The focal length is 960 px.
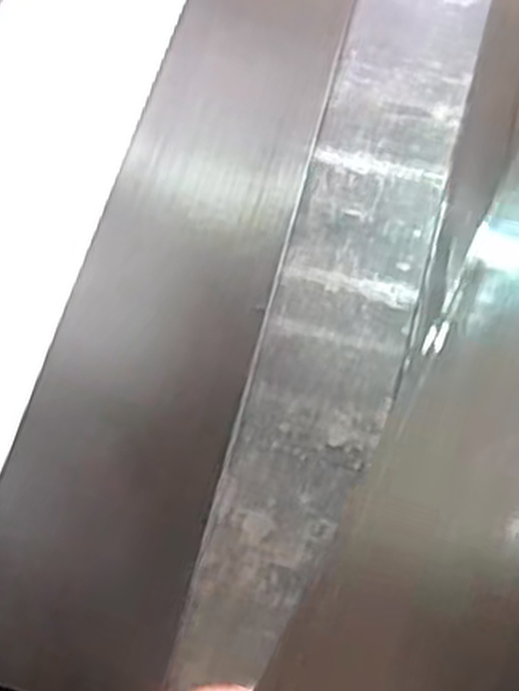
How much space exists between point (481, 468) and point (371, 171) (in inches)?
9.08

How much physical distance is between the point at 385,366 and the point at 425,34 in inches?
10.62

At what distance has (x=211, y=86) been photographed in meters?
0.654

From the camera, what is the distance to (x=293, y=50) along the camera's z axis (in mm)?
681

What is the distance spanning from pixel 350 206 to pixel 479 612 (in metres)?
0.281

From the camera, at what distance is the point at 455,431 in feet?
1.606

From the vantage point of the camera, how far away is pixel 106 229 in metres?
0.580

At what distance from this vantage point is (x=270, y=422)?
52.5 centimetres

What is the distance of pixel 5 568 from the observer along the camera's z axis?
0.465 metres

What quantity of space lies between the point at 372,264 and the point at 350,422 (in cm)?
10.9

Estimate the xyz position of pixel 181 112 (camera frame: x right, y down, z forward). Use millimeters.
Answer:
(-52, -146, 638)

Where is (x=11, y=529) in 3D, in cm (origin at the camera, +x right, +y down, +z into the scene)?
(-12.6, 9.4, 47.5)

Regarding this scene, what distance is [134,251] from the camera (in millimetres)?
573

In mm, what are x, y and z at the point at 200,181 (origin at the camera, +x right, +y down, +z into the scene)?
(-37, -98, 607)

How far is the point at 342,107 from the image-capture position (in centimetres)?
65.9

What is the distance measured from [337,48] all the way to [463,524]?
37.0cm

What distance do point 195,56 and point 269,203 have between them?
0.131 meters

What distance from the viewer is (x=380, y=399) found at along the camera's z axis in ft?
1.760
